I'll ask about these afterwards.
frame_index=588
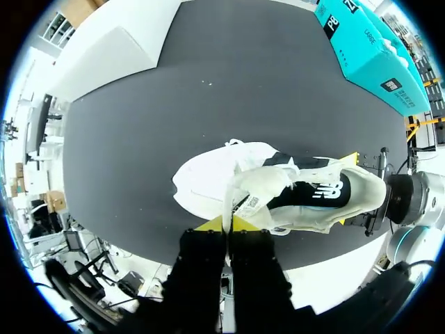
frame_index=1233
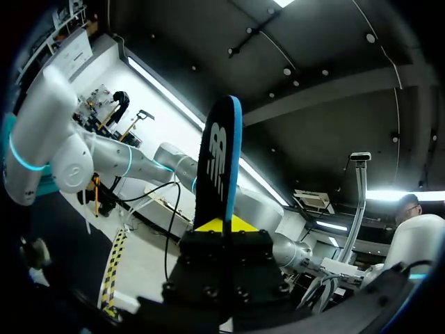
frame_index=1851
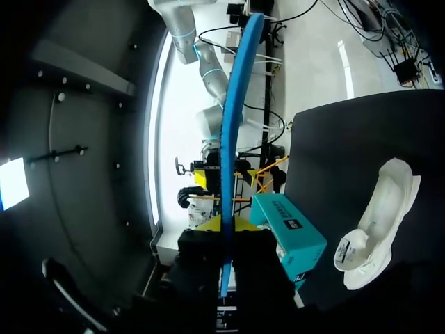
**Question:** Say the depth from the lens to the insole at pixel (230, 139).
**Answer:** From the viewpoint of this photo, the insole at pixel (230, 139) is 0.087 m away.

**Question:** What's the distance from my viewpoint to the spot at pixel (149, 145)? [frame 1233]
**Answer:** The camera depth at the spot at pixel (149, 145) is 2.739 m.

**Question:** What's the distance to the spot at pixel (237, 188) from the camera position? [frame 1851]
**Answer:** The camera depth at the spot at pixel (237, 188) is 3.254 m.

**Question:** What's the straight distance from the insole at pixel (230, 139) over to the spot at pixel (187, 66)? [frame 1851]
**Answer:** Going straight from the insole at pixel (230, 139) to the spot at pixel (187, 66) covers 3.534 m.

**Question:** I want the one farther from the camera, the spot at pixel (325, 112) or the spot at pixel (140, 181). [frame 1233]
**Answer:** Comparing how far the spot at pixel (325, 112) and the spot at pixel (140, 181) are from the camera, the farther is the spot at pixel (140, 181).

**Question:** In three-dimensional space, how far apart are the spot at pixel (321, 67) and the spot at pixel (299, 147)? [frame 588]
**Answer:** The segment joining the spot at pixel (321, 67) and the spot at pixel (299, 147) has a length of 0.191 m.

